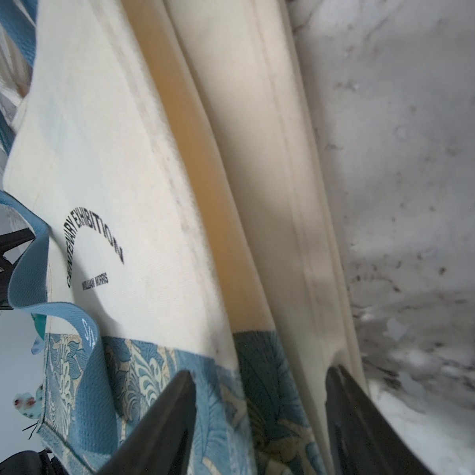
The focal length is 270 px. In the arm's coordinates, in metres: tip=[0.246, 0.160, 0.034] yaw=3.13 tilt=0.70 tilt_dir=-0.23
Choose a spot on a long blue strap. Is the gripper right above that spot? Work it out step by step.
Long blue strap: pixel (95, 436)
Going straight down, the gripper lands at: (255, 387)
Error right in the picture ≈ -0.106 m
Error up in the picture ≈ -0.085 m
Picture right, in the arm's axes = (cos(yaw), sin(yaw)) = (cos(3.13), sin(3.13)) = (-1.000, 0.012)
Picture up, in the arm's axes = (-sin(yaw), cos(yaw)) = (-0.012, -1.000)
Move = error right * picture right + error up * picture up = -0.106 * (-1.000, 0.012) + (-0.085) * (-0.012, -1.000) = (0.107, 0.084) m
Target = tip + move = (0.246, 0.160) + (0.107, 0.084) = (0.353, 0.244) m
Length of the move = sqrt(0.107^2 + 0.084^2) = 0.136 m
Lined up (within 0.02 m)? 0.136 >= 0.02, so no
